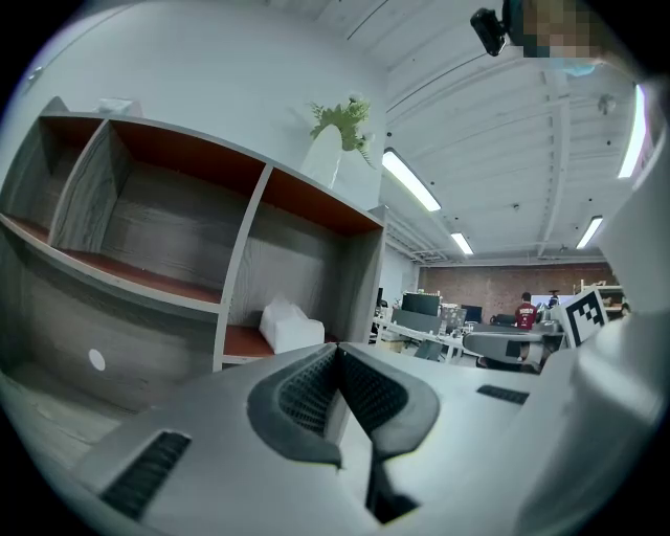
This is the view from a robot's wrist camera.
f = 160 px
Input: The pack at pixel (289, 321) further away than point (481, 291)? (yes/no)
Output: No.
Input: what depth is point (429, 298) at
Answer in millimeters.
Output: About 2035mm.
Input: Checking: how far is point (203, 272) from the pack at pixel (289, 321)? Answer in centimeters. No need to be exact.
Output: About 19cm.
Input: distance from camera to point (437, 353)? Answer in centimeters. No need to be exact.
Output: About 223cm.
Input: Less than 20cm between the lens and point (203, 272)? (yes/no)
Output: No.
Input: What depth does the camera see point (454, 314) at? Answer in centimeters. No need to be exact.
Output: About 184cm.
